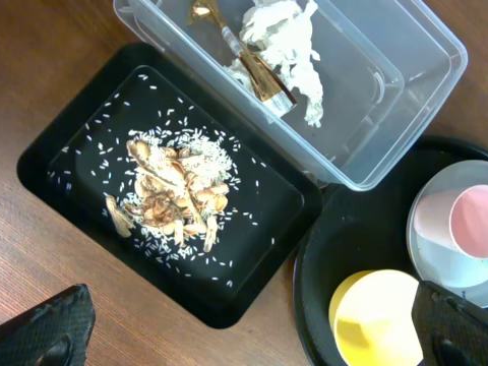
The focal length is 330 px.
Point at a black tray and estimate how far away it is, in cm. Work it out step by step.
Location: (140, 86)
Edge pixels: (71, 102), (277, 267)
Size in pixels = √((277 − 71)² + (267 − 102)²) = 264 px
Physical size ≈ 28.0 cm
Distance = focal length × physical size / size in pixels = 330 × 28.0 / 264 = 35.0 cm
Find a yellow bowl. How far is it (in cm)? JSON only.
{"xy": [371, 303], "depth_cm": 40.5}
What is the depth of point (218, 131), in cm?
38.1
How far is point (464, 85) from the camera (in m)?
0.444
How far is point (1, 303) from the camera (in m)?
0.341
